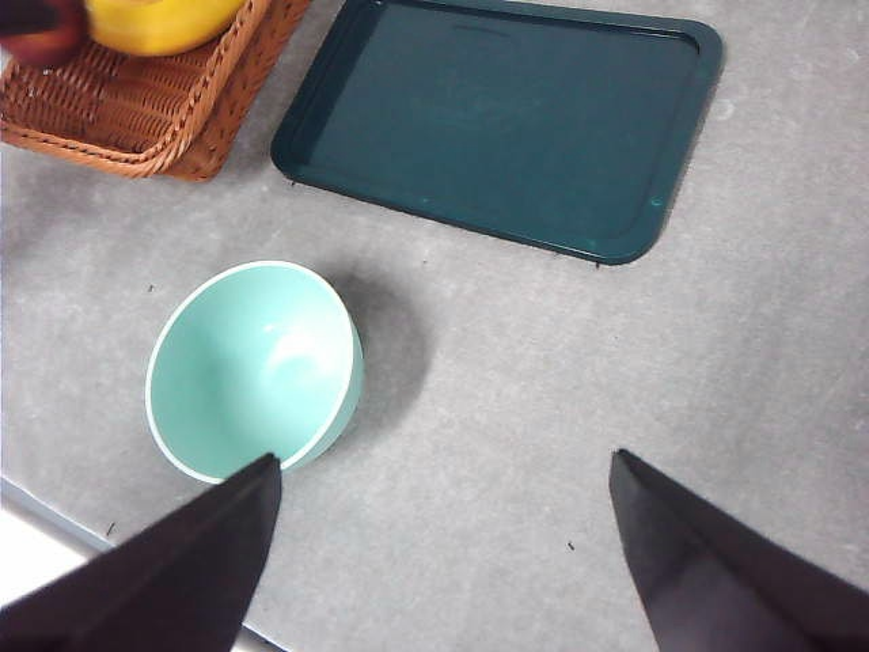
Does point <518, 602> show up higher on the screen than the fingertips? Nope
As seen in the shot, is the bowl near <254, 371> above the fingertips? Yep
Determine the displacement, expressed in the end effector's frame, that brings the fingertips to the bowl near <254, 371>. Left: 118 mm; down: 92 mm; forward: 239 mm
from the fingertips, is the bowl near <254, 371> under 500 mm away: Yep
